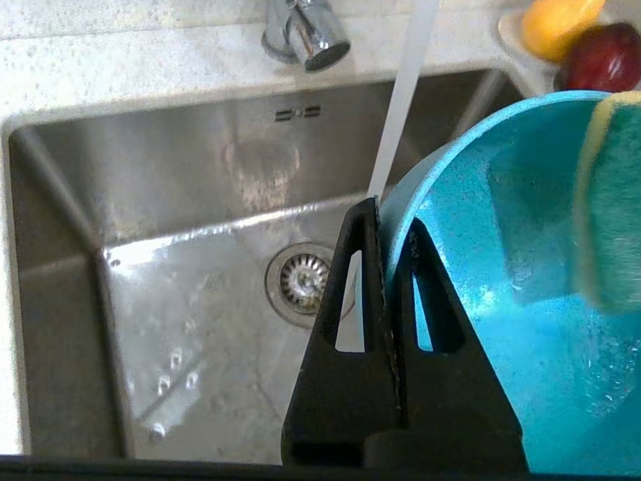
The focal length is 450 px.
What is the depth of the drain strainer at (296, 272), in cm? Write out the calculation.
Actual size ≈ 10.6 cm
Opposite edges: (283, 318), (306, 241)
Size in pixels = √((306 - 283)² + (318 - 241)²) = 80 px
Distance = focal length × actual size / size in pixels = 450 × 10.6 / 80 = 59.6 cm
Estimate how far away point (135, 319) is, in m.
0.513
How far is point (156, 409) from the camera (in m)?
0.474
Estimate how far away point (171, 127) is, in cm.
40.6
